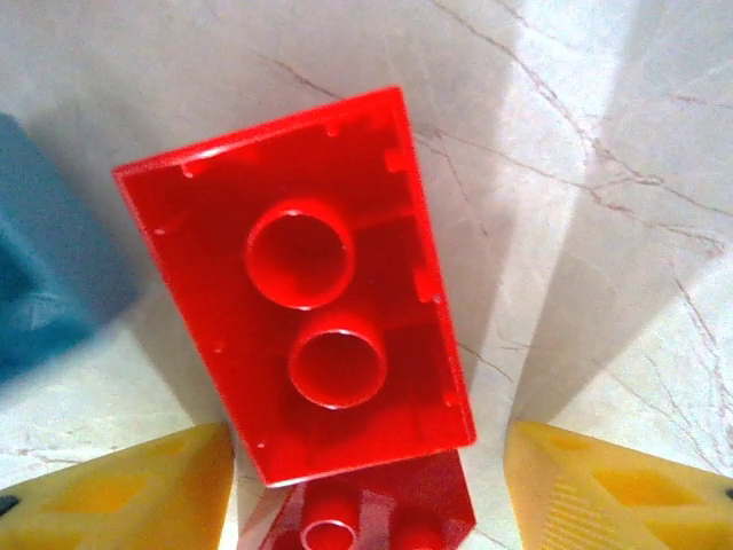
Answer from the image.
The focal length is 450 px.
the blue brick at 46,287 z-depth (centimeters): 7
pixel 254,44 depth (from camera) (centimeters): 6
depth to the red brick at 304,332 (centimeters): 6
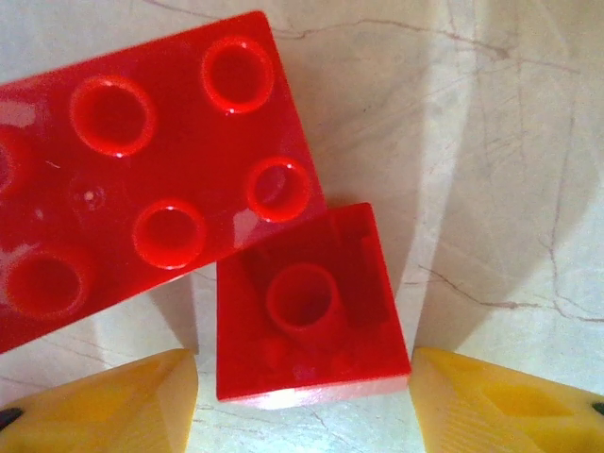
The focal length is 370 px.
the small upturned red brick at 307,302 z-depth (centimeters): 7
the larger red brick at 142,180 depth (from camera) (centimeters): 5
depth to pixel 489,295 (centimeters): 8
